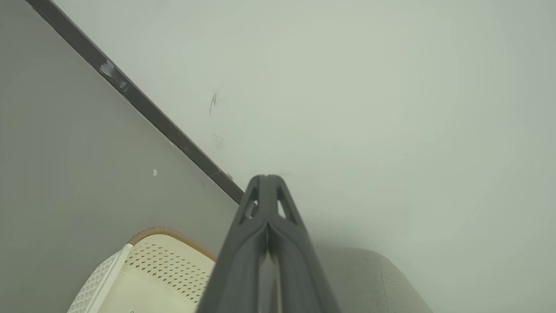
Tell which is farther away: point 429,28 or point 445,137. point 445,137
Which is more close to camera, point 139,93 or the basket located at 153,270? the basket located at 153,270
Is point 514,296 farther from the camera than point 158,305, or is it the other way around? point 514,296
